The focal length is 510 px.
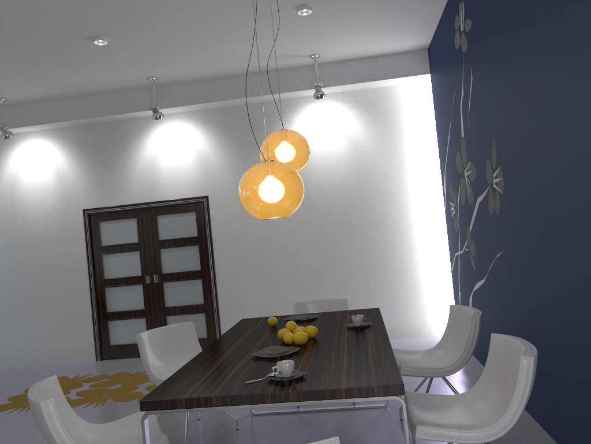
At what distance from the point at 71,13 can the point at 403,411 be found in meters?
4.17

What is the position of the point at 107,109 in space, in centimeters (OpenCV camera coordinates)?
(-244, -146, 664)

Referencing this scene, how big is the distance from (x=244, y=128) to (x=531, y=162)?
169 inches

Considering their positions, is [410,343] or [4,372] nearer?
[410,343]

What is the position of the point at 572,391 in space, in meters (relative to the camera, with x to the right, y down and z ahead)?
(1.52, 0.93, 2.81)

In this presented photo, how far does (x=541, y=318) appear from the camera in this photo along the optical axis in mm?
3183

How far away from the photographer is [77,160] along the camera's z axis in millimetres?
6992

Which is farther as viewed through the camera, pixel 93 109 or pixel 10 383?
pixel 93 109

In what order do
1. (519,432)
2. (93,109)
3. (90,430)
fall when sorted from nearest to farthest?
(90,430) < (519,432) < (93,109)

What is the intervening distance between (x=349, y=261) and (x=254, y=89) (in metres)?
2.48

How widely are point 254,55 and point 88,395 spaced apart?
13.3 ft

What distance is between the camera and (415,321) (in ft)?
21.1

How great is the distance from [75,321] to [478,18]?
608cm

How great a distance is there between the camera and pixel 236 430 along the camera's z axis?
387 cm

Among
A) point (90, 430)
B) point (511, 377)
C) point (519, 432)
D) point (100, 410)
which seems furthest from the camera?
point (100, 410)

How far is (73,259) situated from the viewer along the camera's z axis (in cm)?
698

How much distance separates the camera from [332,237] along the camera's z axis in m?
6.58

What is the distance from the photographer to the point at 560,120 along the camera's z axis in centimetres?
261

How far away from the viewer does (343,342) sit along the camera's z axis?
2.95m

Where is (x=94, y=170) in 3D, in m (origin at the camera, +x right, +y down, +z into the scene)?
(-2.73, -0.69, 6.96)

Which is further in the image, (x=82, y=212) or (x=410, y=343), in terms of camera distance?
(x=82, y=212)

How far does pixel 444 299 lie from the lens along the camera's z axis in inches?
252

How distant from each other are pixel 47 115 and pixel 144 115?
1270 mm
